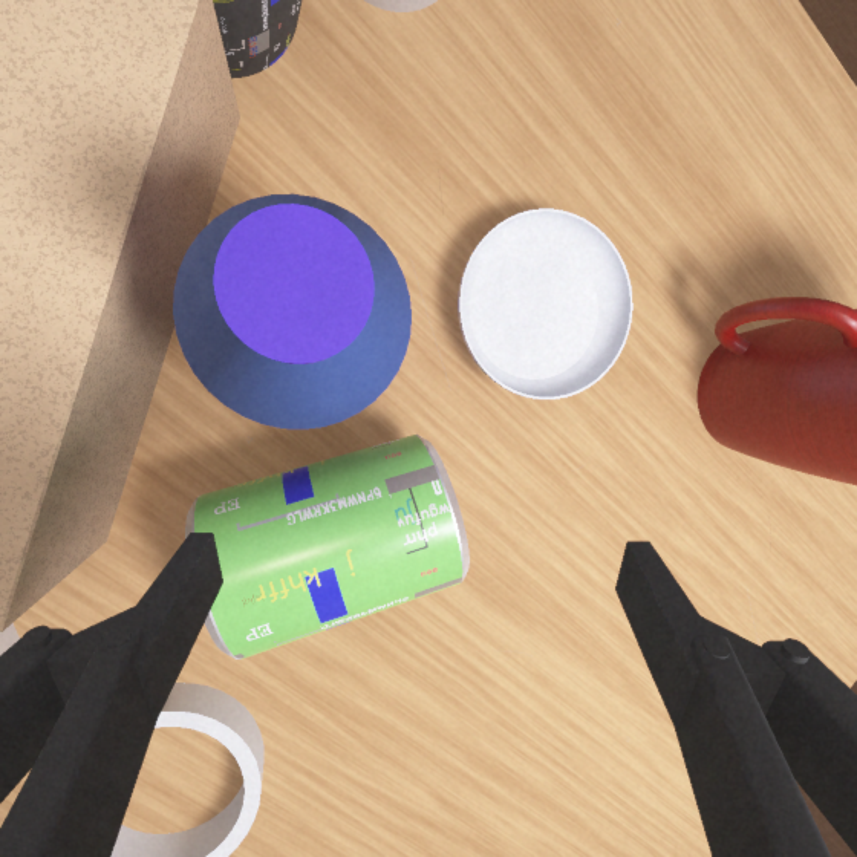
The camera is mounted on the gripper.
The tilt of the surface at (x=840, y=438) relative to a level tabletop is 89 deg.
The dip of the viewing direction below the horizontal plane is 75 deg.
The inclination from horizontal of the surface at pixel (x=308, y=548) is 17 deg.
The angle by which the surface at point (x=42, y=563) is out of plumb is 0 deg.
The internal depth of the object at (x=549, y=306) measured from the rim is 1.7 centimeters.
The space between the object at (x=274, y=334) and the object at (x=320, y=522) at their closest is 2.4 centimeters.
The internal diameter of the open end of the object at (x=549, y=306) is 9.5 centimeters.
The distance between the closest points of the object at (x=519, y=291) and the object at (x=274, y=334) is 4.6 centimeters.
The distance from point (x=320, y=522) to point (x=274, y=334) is 12.6 centimeters.
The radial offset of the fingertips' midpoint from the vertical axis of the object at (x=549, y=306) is 12.8 centimeters.
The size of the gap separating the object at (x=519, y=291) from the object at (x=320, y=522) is 4.8 centimeters.
